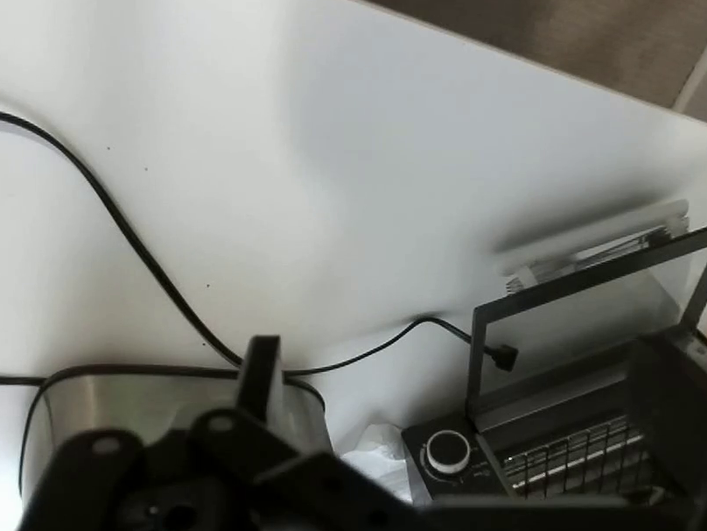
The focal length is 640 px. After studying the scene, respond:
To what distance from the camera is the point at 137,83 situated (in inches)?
16.74

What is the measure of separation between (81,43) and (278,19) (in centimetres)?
12.6

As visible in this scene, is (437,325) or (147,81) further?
(437,325)

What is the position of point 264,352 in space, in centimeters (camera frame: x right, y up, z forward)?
(-2.0, -2.0, 14.6)

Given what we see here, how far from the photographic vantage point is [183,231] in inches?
19.32

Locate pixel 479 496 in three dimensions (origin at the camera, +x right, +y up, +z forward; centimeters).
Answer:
(12.2, -22.5, 62.4)

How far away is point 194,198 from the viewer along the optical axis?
48.0 centimetres

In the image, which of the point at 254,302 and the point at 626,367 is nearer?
the point at 254,302

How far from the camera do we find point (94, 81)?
416 mm

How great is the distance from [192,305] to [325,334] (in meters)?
0.127

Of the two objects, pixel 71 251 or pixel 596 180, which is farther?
pixel 596 180

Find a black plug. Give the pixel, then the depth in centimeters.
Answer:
(504, 355), 63.7 centimeters

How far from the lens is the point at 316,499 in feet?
0.286

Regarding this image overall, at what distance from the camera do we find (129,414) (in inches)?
19.78

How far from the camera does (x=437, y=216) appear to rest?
0.557 meters

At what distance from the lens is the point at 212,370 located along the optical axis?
22.28 inches

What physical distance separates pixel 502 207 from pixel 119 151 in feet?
1.058

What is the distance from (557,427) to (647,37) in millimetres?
1187
